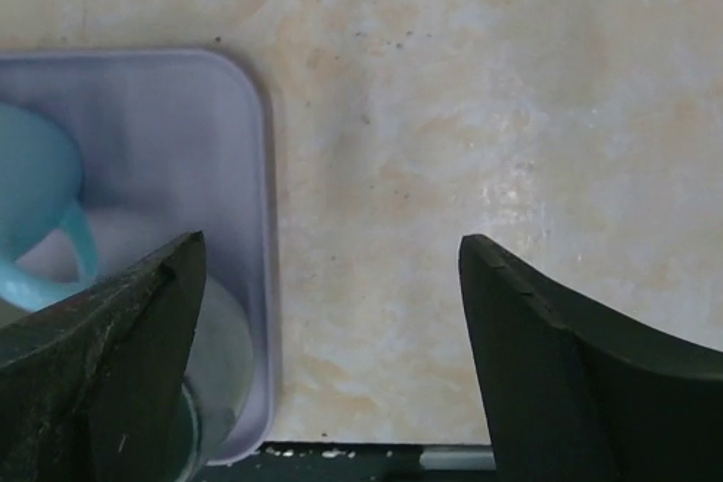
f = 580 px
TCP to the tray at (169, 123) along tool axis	125 mm
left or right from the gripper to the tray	left
